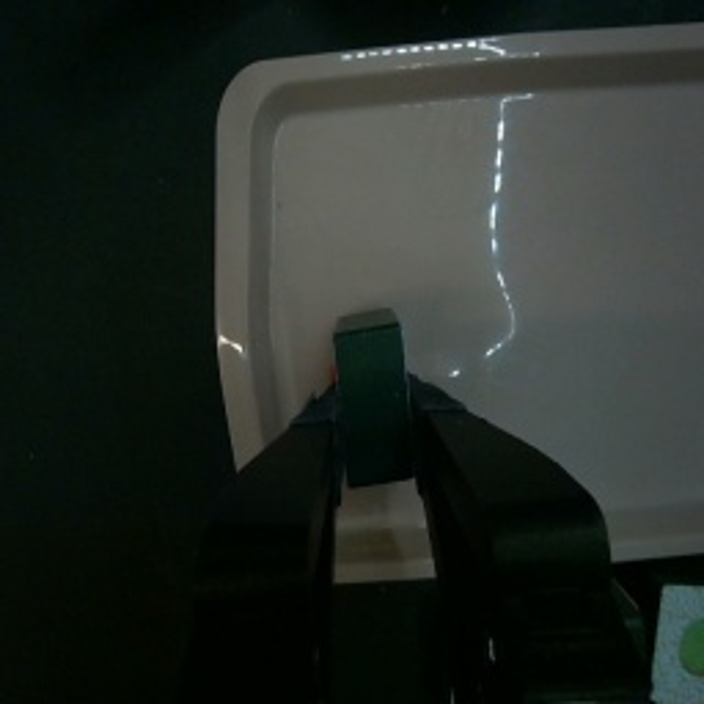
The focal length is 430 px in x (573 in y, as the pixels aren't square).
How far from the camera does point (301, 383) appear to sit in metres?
0.179

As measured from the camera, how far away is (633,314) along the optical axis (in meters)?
0.182

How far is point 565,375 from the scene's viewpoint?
0.184 meters

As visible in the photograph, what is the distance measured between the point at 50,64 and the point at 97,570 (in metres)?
0.163

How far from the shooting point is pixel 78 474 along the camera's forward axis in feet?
0.631

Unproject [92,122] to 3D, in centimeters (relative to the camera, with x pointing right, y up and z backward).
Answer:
(-10.4, 6.9, -17.1)

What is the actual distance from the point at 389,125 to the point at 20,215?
0.503 feet

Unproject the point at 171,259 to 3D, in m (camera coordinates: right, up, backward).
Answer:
(-0.075, 0.029, -0.180)

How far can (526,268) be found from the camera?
0.575 feet

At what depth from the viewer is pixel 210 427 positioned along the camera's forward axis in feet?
0.614

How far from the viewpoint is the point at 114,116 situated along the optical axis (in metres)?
0.171

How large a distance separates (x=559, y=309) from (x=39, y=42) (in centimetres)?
22.2

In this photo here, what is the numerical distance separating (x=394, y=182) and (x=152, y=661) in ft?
0.652

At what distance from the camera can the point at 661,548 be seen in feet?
0.609

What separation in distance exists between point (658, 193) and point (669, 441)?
8.0 centimetres

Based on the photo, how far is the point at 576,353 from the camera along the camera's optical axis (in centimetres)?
18.3

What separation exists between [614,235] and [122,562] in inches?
9.53

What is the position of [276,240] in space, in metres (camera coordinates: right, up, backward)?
(-0.030, 0.034, -0.173)
